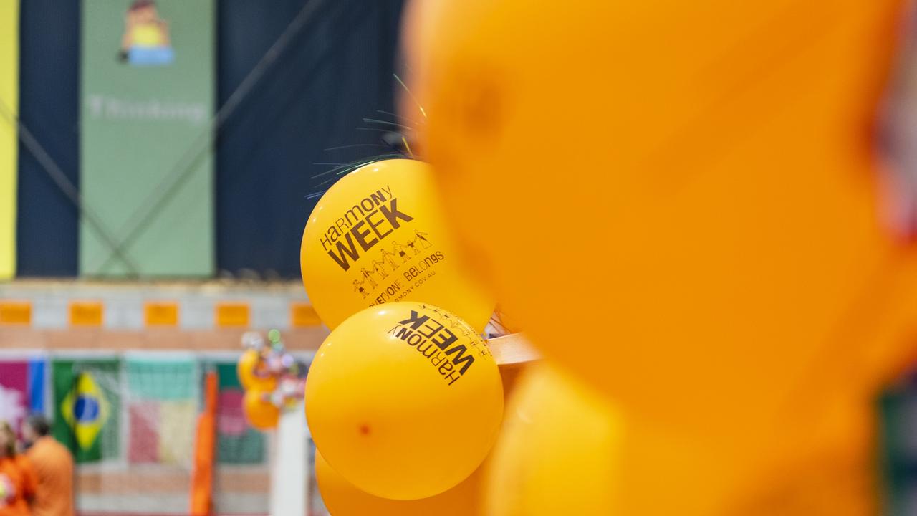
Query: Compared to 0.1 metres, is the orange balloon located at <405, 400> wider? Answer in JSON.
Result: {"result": true}
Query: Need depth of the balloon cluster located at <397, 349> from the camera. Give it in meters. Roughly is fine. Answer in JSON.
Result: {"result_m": 1.8}
